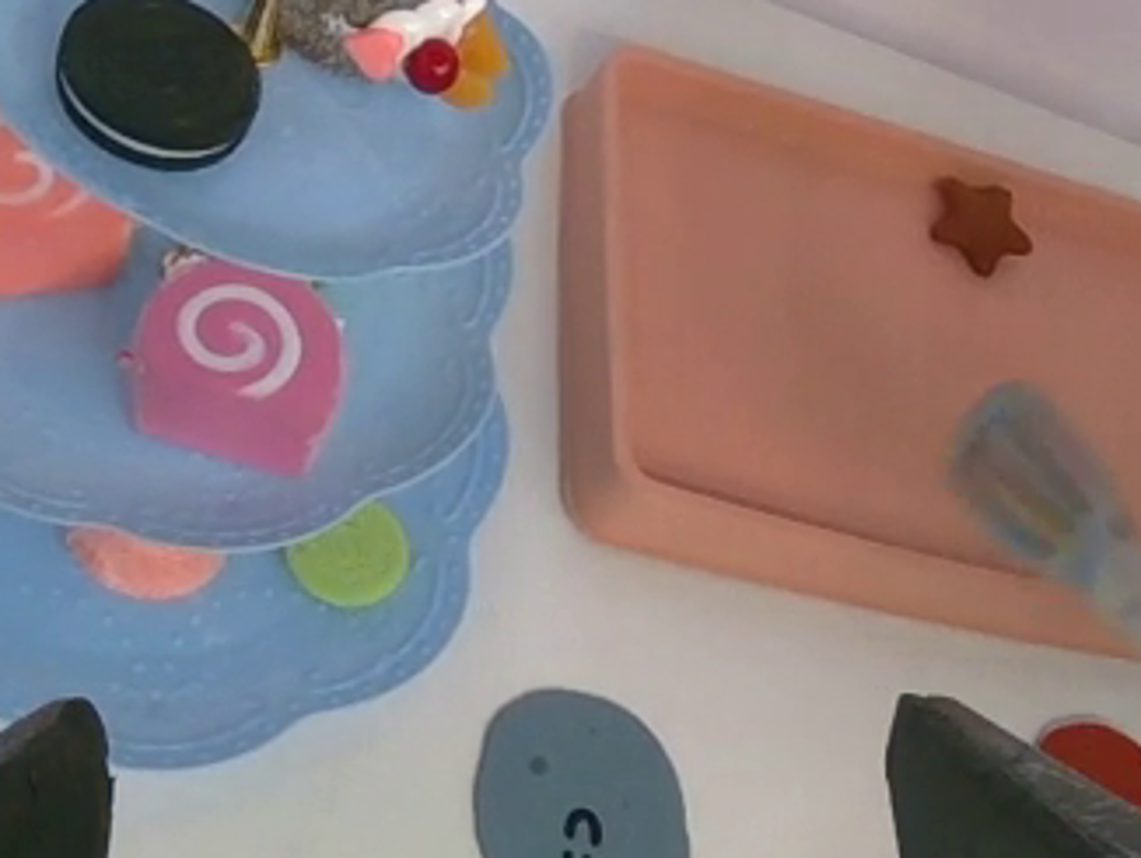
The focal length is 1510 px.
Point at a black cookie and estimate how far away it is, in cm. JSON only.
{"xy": [152, 57], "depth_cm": 34.2}
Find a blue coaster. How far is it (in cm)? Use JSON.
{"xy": [369, 180], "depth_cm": 36.5}
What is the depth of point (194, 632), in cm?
51.8
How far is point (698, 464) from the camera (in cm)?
60.9
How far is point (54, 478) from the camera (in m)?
0.41
